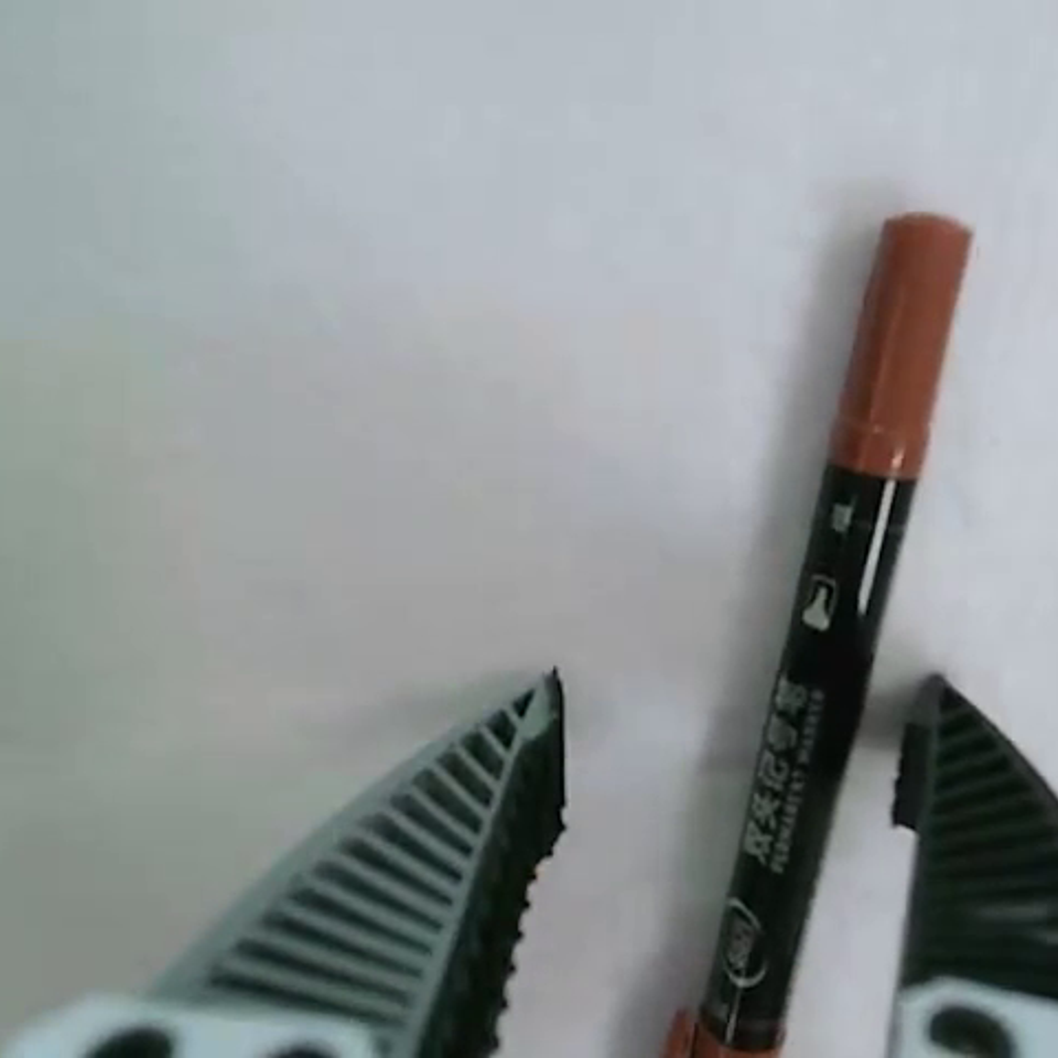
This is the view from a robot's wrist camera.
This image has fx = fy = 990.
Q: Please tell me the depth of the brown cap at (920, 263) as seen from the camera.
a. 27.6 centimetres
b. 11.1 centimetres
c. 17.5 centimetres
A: b
